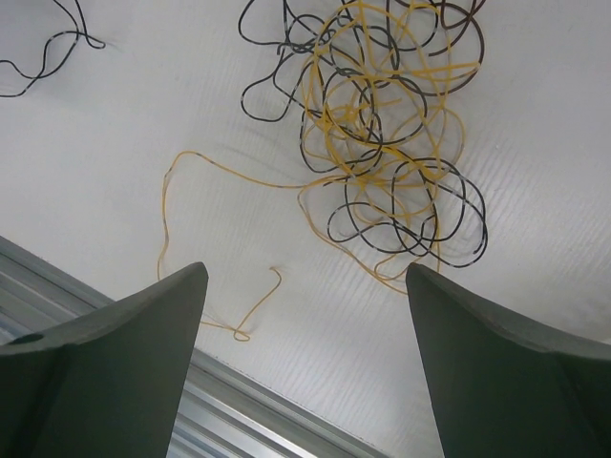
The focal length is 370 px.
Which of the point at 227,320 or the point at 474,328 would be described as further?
the point at 227,320

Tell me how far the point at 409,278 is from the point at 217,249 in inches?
7.75

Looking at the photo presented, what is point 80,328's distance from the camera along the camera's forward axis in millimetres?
82

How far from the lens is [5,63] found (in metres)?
0.318

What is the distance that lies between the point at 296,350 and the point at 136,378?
0.768ft

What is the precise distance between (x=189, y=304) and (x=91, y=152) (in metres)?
0.251

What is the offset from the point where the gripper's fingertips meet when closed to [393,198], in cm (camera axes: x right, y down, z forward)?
(6.0, -3.8, 11.0)

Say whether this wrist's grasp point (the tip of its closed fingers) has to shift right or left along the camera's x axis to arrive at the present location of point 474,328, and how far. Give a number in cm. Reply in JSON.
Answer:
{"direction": "right", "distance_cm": 4.1}

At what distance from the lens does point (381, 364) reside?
29.7cm

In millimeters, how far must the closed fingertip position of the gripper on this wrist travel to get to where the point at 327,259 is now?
140

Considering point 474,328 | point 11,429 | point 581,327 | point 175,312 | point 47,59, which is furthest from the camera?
point 47,59

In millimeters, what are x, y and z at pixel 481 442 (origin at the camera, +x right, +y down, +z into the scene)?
(41, 51, 87)

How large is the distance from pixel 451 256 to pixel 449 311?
0.549 feet

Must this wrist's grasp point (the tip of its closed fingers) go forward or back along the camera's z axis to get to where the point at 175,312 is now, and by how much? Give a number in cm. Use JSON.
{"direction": "back", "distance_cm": 3.2}

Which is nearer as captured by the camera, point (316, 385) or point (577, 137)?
point (577, 137)

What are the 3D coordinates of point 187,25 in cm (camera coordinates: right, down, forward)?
(-9.0, -15.0, 27.7)

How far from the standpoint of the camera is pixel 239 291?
31.3cm

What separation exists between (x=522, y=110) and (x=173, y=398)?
24.3 cm

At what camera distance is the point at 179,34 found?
0.280 metres

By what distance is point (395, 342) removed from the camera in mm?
290

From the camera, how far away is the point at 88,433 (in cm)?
7.3

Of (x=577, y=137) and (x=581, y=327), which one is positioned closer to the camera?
(x=577, y=137)

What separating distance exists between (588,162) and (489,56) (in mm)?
89

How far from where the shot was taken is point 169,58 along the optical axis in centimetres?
28.5

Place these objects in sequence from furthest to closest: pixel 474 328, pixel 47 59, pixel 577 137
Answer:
pixel 47 59 > pixel 577 137 > pixel 474 328

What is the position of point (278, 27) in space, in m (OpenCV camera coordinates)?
(-0.022, -0.142, 0.264)

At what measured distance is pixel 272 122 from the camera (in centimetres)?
27.7
